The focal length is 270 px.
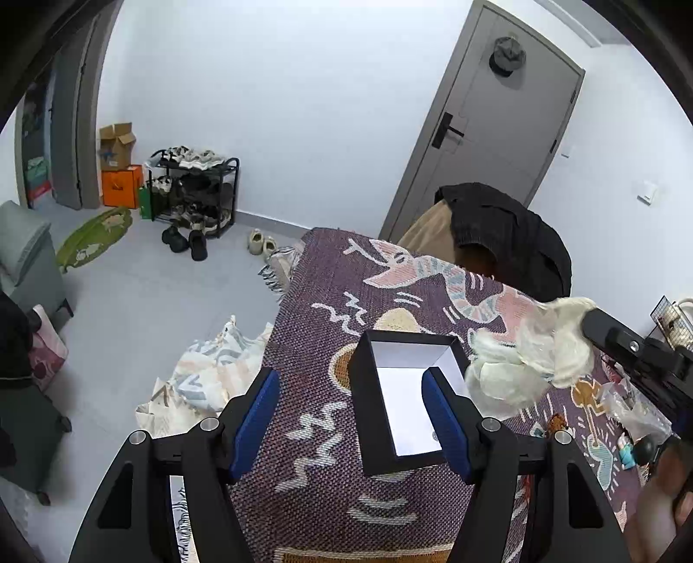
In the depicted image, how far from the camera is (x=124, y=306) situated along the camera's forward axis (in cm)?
97.7

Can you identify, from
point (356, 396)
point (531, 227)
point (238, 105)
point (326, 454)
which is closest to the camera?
point (326, 454)

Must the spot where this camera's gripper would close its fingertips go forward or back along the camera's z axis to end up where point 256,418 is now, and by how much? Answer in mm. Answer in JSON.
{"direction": "back", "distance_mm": 47}

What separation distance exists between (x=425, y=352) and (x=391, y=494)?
14.6 centimetres

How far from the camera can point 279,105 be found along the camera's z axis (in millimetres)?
1214

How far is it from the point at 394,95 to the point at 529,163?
0.967m

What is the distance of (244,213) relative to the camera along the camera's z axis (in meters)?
1.702

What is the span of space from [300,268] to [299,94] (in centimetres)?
141.7

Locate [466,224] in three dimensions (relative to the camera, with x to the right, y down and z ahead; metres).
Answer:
(0.279, -0.180, 0.571)

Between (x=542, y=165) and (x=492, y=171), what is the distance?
16.23 inches

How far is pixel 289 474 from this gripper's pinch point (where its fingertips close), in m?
0.116

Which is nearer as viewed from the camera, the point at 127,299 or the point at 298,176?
the point at 127,299

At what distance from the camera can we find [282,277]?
0.410 meters

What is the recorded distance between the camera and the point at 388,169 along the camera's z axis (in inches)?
57.37

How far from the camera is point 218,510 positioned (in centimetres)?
4.1

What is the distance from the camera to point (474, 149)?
1.292m

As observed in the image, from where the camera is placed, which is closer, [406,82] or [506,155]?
[406,82]

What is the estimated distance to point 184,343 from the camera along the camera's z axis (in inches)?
39.22

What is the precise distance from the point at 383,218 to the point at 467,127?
818mm

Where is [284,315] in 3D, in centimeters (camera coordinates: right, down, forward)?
(-6.9, 1.5, 28.1)

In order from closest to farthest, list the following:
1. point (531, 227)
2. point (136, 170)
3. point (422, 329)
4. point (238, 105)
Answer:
point (422, 329) → point (531, 227) → point (238, 105) → point (136, 170)

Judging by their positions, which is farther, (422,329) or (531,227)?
(531,227)

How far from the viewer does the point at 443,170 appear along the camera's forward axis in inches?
55.68

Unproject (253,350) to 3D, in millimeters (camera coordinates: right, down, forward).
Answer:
(-175, 90, 462)

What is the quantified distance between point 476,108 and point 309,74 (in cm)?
97.8

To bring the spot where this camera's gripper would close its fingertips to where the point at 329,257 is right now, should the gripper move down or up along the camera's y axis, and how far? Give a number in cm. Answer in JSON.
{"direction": "up", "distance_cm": 10.0}

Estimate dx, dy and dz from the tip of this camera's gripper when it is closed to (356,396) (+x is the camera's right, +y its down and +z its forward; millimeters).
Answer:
(7, 52, 100)
